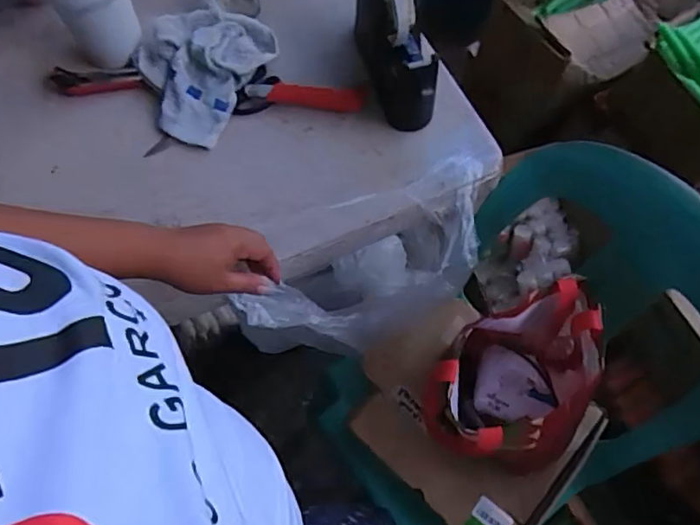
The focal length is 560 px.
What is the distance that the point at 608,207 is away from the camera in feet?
2.281

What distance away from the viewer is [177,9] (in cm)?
74.6

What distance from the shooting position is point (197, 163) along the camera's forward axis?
682 millimetres

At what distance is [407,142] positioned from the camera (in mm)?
688

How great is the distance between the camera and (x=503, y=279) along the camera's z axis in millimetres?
1273

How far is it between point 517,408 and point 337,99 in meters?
0.445

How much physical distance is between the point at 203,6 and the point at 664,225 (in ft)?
2.092

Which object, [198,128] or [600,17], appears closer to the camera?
[198,128]

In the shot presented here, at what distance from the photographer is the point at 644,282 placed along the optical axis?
0.720 meters

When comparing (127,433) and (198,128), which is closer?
(127,433)

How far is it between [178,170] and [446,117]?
33.3 cm

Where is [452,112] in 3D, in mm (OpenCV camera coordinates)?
(129, -187, 697)

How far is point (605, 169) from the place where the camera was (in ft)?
2.168

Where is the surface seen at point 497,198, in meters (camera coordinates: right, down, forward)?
(0.202, -0.088, 0.763)

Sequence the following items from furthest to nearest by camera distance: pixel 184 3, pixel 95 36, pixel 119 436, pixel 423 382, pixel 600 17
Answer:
pixel 600 17 > pixel 423 382 > pixel 184 3 > pixel 95 36 > pixel 119 436

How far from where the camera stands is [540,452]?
763 mm

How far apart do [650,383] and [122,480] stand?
113.5cm

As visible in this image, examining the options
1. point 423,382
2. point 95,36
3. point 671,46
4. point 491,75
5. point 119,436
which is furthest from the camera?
point 491,75

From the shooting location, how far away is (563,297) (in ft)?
2.209

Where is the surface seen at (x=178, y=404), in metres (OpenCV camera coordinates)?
(-0.068, 0.057, 0.229)

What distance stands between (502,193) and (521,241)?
49.8cm

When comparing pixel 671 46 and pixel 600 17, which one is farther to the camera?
pixel 600 17

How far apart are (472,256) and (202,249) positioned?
0.319 meters
